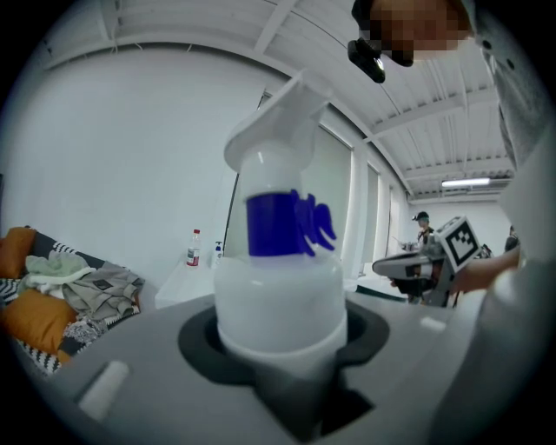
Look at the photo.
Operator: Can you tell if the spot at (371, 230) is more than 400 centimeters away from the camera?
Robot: No.
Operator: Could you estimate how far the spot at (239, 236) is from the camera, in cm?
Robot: 107.0
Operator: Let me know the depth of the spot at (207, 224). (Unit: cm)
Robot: 78.4
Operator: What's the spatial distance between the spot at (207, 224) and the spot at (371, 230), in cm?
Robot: 248.4
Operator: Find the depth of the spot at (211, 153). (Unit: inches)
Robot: 30.9
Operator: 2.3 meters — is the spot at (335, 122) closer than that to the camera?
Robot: Yes.
